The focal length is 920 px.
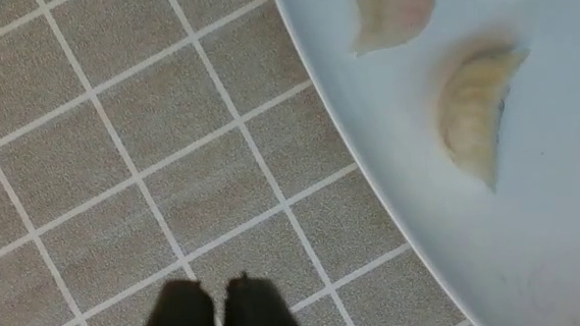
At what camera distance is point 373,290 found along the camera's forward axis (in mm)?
386

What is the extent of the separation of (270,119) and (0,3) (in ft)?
0.39

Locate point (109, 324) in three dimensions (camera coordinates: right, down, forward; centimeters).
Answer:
(-7.3, 6.5, 37.0)

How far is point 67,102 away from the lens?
0.37 meters

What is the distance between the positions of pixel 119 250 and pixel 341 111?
0.10 m

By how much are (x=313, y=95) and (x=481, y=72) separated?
6.7 centimetres

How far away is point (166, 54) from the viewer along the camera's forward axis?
371 mm

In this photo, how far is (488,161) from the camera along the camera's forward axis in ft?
1.23

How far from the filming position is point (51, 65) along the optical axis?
364 millimetres

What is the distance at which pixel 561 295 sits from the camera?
385mm

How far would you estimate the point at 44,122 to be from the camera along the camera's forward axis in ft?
1.20

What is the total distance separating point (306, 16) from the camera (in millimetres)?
361

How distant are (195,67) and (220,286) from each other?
0.09m

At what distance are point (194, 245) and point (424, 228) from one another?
92 millimetres

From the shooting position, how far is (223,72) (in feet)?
1.23

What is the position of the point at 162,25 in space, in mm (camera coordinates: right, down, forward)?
(-52, -56, 370)

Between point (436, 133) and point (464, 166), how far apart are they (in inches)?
0.66

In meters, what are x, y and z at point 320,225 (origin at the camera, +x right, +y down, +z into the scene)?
(0.012, 0.026, 0.382)
